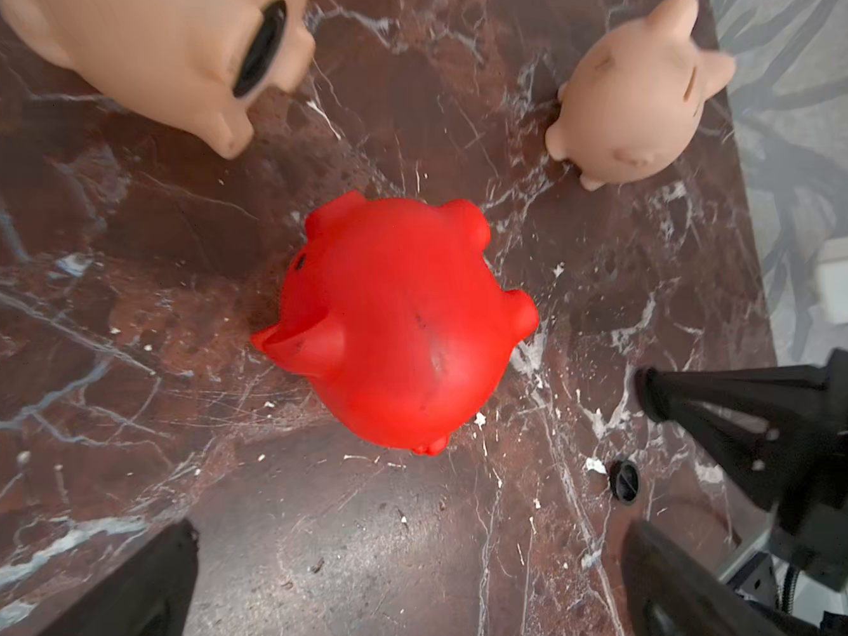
Left or right: where is the peach piggy bank at (155, 17) relative to the jaws? Tell me briefly.
=> Pretty sure it's left.
Find the left/right offset of the loose black plug at (624, 480) relative to the tips of the gripper. Use centimeters. Tell me briefly.
=> For the loose black plug at (624, 480): 19.2 cm right.
Would moving the gripper 8 cm in its pointing direction leave it still before the peach piggy bank at (155, 17)?
=> Yep
Teleop check — nudging the hand 10 cm forward, would it still be short of the loose black plug at (624, 480)?
=> Yep
Does the robot need to move its hand up or down, as its camera sees things, to point at the peach piggy bank at (155, 17)? Tell me briefly.
=> Head up to aim at the peach piggy bank at (155, 17).
